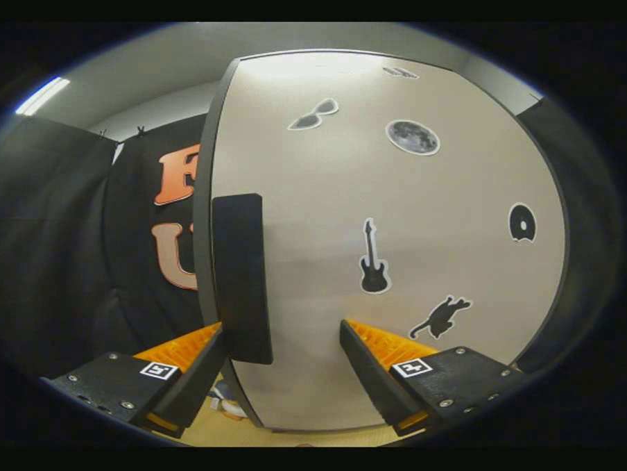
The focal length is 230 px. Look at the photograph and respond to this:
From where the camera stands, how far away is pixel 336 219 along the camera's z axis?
0.152 m

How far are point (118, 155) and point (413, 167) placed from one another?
1.289m

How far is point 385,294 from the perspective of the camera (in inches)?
5.77

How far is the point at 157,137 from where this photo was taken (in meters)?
0.793

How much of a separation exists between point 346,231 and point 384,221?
0.029 m

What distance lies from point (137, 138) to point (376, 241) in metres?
1.276

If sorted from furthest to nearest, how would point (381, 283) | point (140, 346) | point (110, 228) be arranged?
point (110, 228), point (140, 346), point (381, 283)

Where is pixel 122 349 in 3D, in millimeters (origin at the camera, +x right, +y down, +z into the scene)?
(-736, 518, 504)

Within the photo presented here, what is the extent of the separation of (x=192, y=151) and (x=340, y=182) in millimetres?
850

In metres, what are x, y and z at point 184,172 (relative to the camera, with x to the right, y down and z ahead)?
(-0.506, -0.291, 0.734)

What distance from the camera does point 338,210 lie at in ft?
0.499

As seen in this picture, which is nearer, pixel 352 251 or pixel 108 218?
pixel 352 251

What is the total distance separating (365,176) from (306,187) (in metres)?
0.045

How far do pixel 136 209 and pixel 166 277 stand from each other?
13.74 inches

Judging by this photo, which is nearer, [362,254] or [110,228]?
[362,254]

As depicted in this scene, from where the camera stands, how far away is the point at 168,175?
71.1 centimetres

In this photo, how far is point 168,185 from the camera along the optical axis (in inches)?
28.12

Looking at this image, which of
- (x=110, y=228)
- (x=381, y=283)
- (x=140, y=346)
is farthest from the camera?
(x=110, y=228)

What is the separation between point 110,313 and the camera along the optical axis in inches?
21.51

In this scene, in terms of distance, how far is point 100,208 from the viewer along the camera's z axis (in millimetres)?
673

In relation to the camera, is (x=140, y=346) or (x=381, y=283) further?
(x=140, y=346)

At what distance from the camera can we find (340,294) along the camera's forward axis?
147mm

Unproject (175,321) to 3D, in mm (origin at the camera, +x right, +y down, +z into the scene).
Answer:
(-555, 405, 705)
